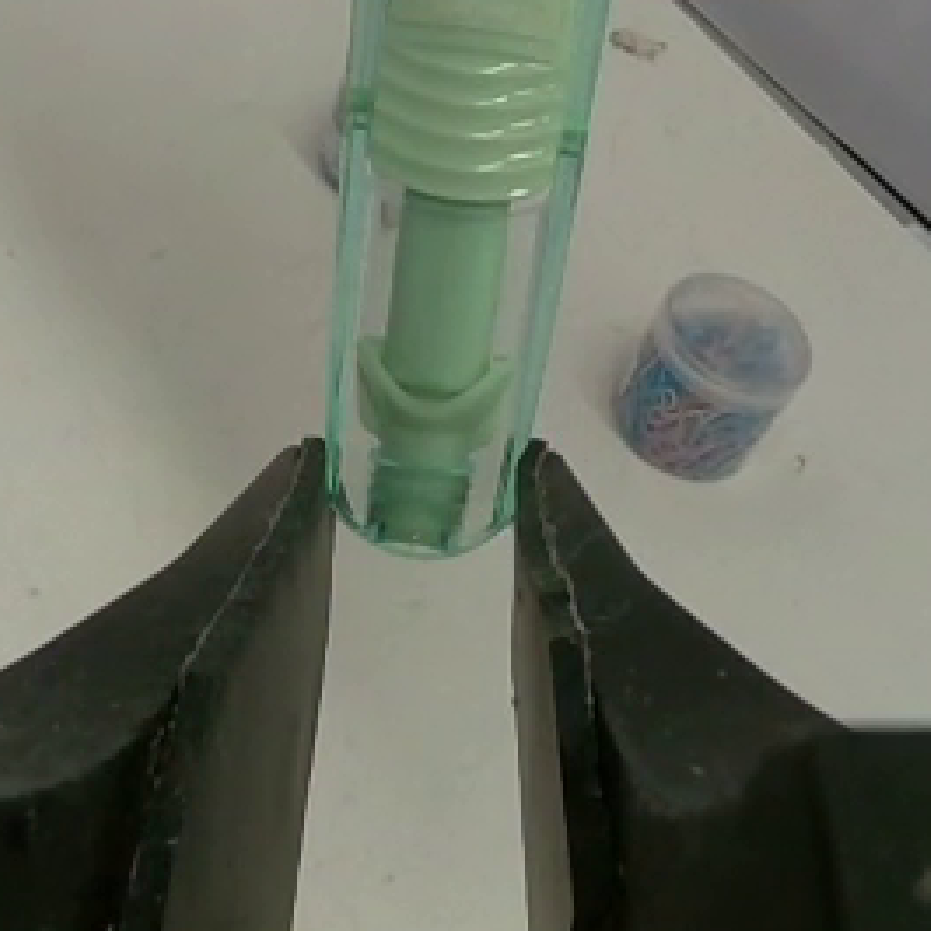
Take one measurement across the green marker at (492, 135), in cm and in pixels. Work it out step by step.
Real size ≈ 2.5 cm
Edges: (348, 116), (583, 148)
Apparent size = √((583 - 348)² + (148 - 116)²) = 237 px
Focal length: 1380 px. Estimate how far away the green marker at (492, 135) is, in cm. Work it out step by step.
Depth = focal length · real size / apparent size = 1380 · 2.5 / 237 = 14.6 cm
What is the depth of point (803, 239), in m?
0.638
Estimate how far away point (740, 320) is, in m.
0.506
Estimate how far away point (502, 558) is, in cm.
46.4
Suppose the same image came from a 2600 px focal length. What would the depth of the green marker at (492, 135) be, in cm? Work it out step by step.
Depth = focal length · real size / apparent size = 2600 · 2.5 / 237 = 27.4 cm
